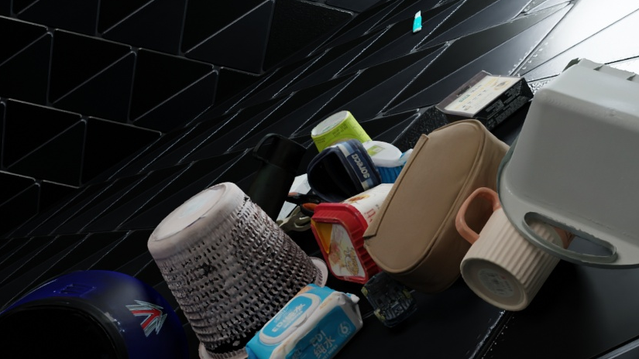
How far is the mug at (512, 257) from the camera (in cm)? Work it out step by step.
Edges: (455, 218), (551, 273)
Physical size ≈ 11.5 cm
Apparent size = √((551 - 455)² + (273 - 218)²) = 111 px
Focal length ≈ 710 px
Depth = focal length · physical size / apparent size = 710 · 11.5 / 111 = 73.6 cm
